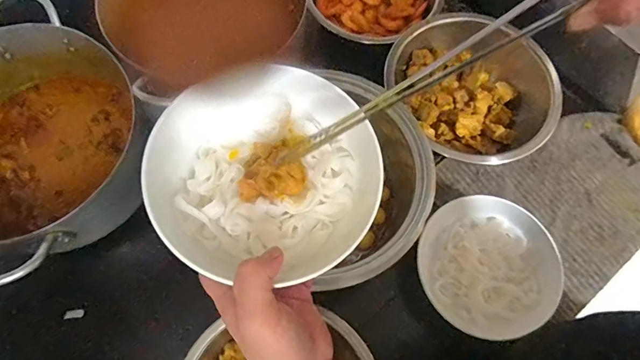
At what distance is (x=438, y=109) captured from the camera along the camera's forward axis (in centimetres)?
61.1

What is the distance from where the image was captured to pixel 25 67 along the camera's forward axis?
565 millimetres

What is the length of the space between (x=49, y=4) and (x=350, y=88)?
0.402 m

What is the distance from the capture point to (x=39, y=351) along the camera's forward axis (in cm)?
54.1

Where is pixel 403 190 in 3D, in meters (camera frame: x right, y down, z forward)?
(0.116, 0.015, 0.563)

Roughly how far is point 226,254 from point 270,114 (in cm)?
11.8

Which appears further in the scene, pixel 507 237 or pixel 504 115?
pixel 504 115

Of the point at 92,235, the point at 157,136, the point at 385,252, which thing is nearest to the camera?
the point at 157,136

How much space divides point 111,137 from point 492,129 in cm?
54.3

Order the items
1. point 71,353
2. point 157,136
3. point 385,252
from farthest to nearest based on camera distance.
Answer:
point 71,353 > point 385,252 > point 157,136

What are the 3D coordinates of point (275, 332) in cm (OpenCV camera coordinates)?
(-2.7, 9.3, 24.9)

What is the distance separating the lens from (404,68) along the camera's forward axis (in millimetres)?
624

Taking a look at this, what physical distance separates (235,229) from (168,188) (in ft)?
0.196

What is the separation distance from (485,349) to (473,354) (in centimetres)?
1.7

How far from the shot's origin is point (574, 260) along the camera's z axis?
0.562m

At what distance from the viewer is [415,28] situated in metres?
0.609

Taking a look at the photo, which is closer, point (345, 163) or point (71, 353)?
point (345, 163)

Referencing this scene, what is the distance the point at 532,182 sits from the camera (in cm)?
60.3

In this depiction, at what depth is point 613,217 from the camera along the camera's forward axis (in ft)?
1.928

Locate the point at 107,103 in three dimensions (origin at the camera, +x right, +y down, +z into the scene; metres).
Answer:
(-0.305, -0.109, 0.582)

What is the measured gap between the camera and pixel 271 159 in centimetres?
31.3

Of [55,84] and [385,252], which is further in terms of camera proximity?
[55,84]

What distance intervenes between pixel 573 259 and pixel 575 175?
12.9 cm
